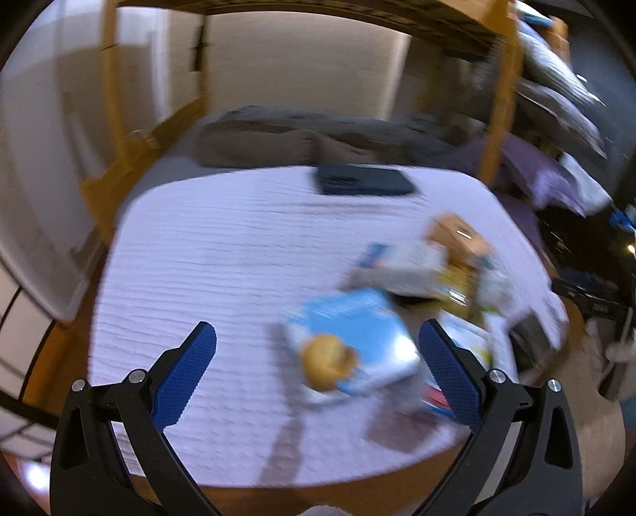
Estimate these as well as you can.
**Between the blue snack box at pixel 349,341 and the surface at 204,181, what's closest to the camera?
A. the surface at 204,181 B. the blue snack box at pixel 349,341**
B

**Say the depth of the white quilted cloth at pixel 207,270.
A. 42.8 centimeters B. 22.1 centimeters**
B

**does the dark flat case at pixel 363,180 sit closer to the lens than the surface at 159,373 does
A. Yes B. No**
B

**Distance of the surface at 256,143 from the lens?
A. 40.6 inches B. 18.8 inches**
A

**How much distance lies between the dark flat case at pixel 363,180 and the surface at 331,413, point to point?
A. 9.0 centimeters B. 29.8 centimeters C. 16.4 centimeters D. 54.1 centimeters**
B

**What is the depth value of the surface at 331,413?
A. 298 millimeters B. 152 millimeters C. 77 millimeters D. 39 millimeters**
B

